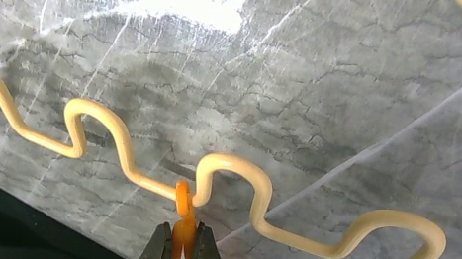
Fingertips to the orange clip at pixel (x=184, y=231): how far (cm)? The Euclidean distance from the gripper fingertips to the orange clip at pixel (x=184, y=231) is 1.7 centimeters.
